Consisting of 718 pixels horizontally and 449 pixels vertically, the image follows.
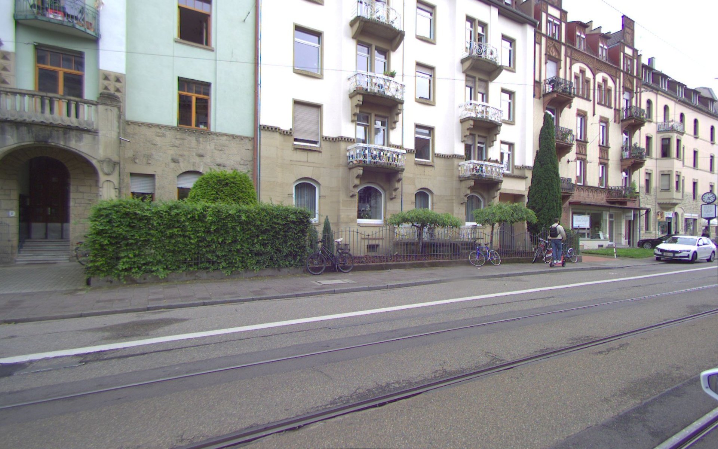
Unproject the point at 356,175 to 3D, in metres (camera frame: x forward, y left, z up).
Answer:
(18.34, 0.28, 2.49)

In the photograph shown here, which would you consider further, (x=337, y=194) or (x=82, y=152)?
(x=337, y=194)

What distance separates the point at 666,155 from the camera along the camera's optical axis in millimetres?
36559

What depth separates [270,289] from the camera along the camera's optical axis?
28.4ft

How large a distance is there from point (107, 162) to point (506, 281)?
42.9 feet

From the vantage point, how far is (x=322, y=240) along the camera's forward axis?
13.3m

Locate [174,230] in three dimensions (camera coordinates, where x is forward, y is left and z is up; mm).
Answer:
(9607, 4881, -90)

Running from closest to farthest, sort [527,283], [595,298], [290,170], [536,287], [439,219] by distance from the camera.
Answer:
[595,298] → [536,287] → [527,283] → [439,219] → [290,170]

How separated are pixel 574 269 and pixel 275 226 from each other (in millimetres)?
11465

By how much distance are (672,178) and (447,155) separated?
30274mm

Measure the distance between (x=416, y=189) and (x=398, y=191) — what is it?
236cm

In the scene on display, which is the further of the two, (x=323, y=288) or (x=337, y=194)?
(x=337, y=194)

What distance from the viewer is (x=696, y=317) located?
20.7 feet

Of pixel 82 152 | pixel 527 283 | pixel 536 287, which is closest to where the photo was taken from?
pixel 536 287

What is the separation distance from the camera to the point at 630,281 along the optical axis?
11.0m

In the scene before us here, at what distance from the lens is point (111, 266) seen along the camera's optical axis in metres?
8.96

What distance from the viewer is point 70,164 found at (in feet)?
42.1

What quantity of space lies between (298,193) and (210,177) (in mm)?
7413

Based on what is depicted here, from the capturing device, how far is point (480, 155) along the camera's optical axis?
79.5 ft

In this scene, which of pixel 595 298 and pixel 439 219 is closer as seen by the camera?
pixel 595 298

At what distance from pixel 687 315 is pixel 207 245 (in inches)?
421

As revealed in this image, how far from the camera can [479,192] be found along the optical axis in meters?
23.8

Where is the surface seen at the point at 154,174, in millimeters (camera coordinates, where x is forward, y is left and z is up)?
(14588, 8228, 2016)
